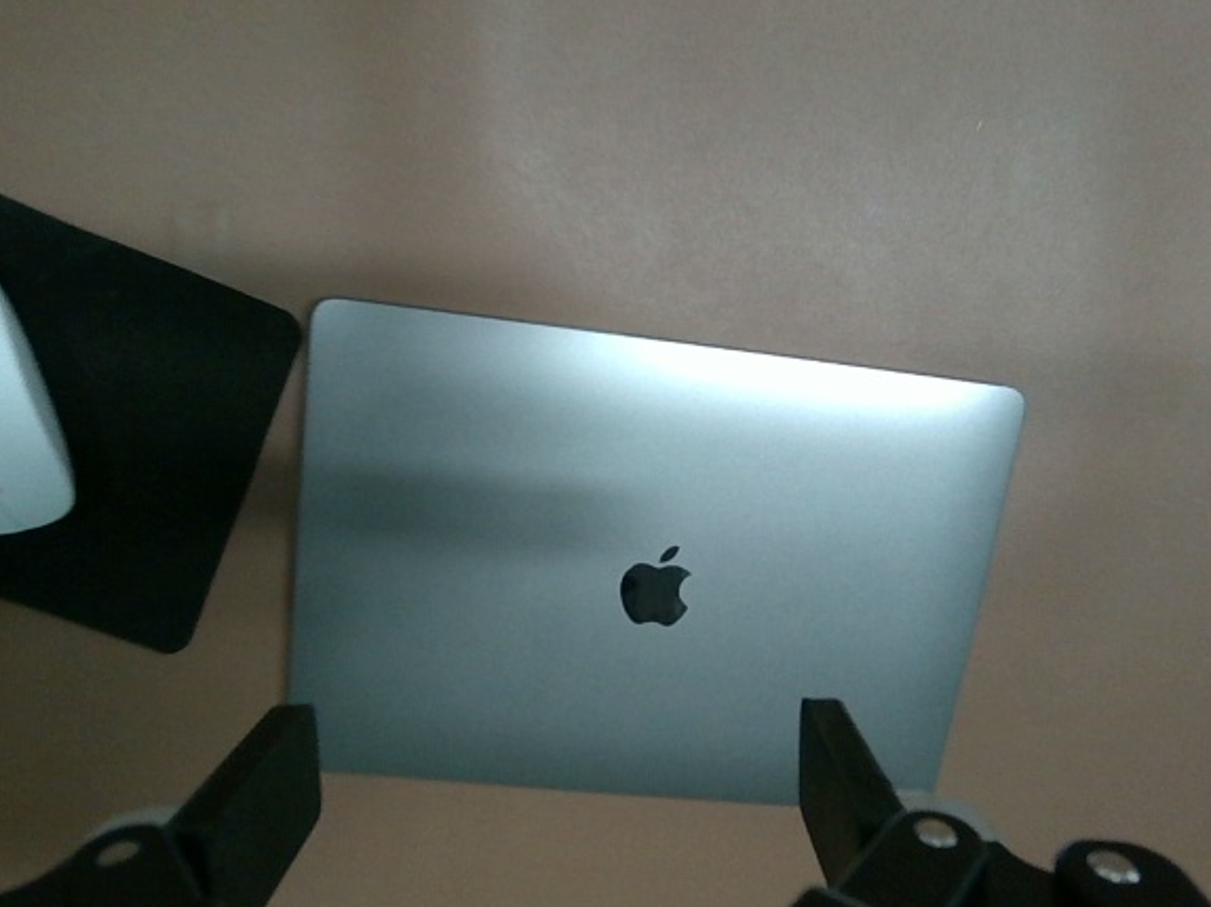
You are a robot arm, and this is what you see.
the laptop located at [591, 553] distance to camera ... 0.353 m
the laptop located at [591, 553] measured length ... 0.303 m
